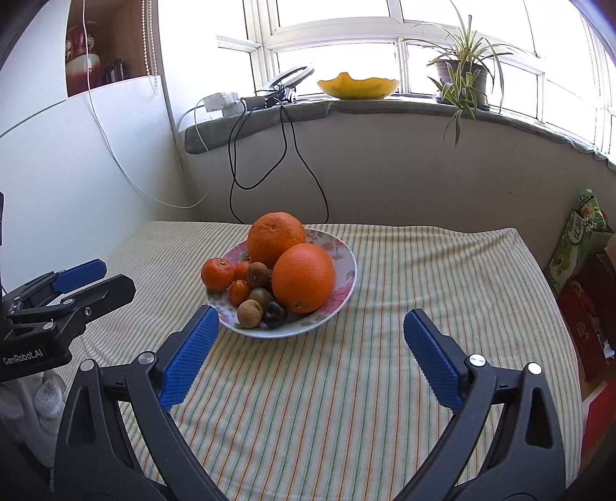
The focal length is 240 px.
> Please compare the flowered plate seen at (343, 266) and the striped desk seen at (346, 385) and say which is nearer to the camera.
The striped desk, it seems.
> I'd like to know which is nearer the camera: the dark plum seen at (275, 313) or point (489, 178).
The dark plum seen at (275, 313) is closest.
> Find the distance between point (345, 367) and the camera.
19.1 cm, roughly.
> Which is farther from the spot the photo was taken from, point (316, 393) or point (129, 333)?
Point (129, 333) sits farther back.
